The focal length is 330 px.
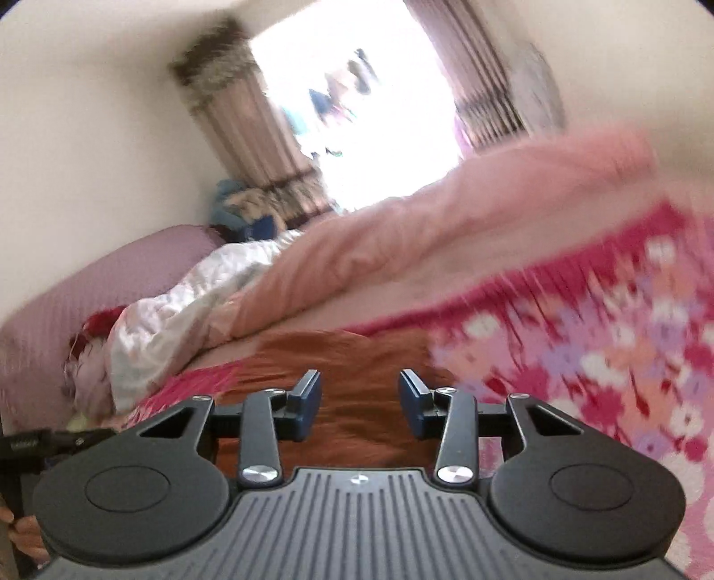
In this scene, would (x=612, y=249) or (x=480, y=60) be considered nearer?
(x=612, y=249)

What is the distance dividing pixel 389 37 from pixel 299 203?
174.4cm

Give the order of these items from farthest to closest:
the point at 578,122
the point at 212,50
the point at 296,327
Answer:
the point at 212,50, the point at 578,122, the point at 296,327

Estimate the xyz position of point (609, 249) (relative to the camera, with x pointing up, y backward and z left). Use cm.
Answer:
(7.4, -38.6, -36.7)

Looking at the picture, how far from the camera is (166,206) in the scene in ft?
6.95

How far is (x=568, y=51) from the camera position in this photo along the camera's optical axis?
4.074ft

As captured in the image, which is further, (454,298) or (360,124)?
(360,124)

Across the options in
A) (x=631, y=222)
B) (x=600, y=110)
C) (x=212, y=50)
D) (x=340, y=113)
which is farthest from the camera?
(x=340, y=113)

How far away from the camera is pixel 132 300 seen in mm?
1421

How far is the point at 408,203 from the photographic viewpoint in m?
0.89

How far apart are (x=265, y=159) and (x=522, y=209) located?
216.3 cm

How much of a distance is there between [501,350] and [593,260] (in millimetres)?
203

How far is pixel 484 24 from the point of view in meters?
1.73

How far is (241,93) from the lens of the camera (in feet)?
7.18

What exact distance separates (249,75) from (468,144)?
1.80 metres

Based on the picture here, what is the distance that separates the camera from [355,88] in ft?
8.57

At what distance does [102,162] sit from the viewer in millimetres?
1578

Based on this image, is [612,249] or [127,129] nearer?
[612,249]

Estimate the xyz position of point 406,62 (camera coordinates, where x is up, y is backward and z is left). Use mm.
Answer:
(2065, -2365, -421)

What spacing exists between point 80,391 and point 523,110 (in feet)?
9.29

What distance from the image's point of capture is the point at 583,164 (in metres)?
0.64

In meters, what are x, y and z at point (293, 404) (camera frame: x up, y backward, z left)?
(-0.032, -0.096, 0.019)

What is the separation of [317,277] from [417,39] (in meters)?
2.64
